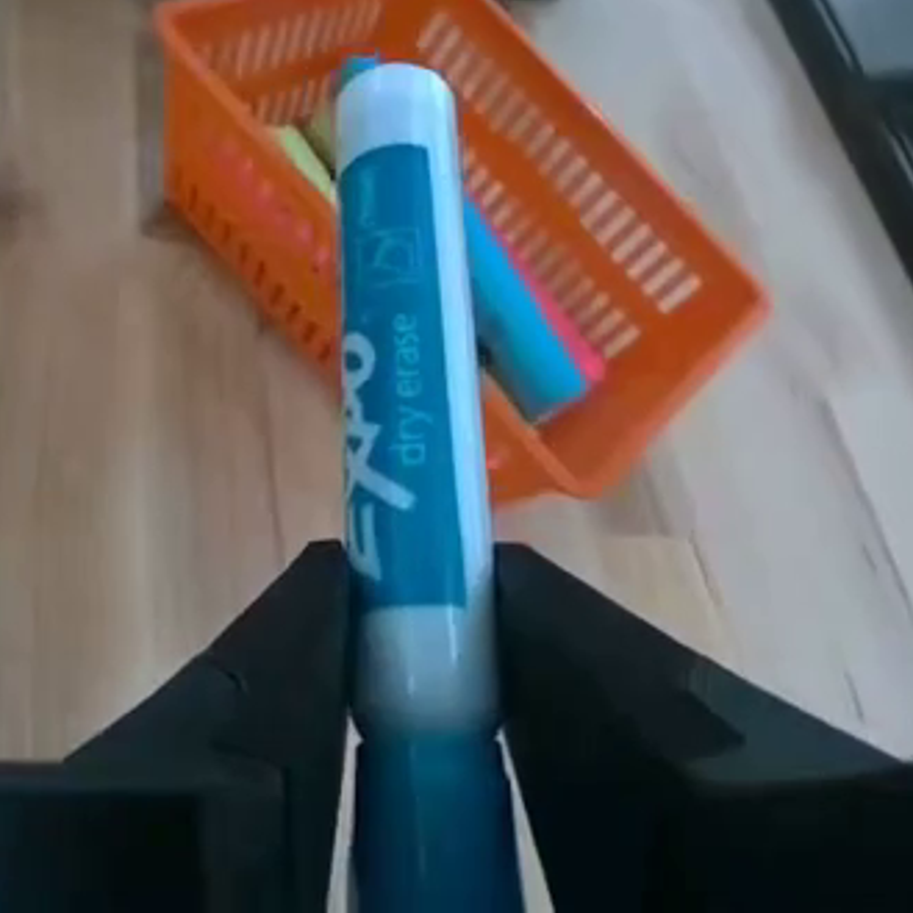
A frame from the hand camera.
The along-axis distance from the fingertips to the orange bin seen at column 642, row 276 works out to 6.9 in.
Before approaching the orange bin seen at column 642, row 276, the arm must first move 3.2 in to the right and 0.0 in up.
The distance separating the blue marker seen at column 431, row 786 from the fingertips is 1.2 in.
